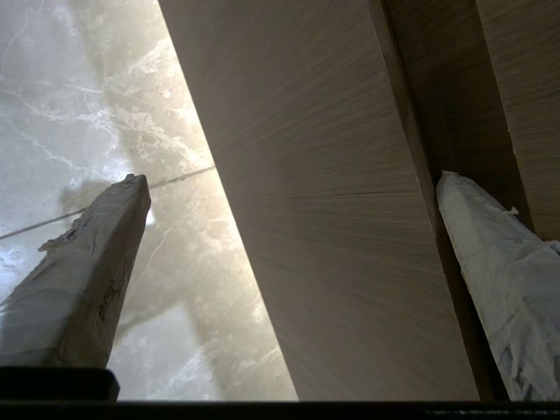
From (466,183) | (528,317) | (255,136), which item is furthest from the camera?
(255,136)

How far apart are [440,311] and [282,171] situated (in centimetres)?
11.2

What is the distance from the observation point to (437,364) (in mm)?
140

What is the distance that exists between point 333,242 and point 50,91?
0.457 metres

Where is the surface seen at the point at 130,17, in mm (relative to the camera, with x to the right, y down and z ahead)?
(-203, -261, 502)

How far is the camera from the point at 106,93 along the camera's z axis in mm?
490

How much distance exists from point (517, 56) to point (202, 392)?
0.566 meters

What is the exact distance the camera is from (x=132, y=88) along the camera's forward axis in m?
0.502

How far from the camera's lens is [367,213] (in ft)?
0.483

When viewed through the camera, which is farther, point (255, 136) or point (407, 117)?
point (255, 136)

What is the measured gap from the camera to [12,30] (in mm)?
452

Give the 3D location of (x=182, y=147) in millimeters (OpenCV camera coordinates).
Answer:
(-136, -88, 525)

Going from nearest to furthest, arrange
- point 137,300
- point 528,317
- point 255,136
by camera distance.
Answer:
point 528,317, point 255,136, point 137,300

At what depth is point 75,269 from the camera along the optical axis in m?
0.079

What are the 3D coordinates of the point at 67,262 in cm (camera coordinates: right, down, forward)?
(-4.7, 1.2, 8.1)

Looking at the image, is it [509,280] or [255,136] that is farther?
[255,136]

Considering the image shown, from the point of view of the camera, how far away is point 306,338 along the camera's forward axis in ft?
0.948

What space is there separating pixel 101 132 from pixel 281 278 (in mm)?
346

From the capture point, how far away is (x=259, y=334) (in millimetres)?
565

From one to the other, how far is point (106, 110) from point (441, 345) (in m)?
0.491

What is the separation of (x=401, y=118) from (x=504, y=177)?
0.035 metres

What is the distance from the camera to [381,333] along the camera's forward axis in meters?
0.170

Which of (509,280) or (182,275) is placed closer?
(509,280)
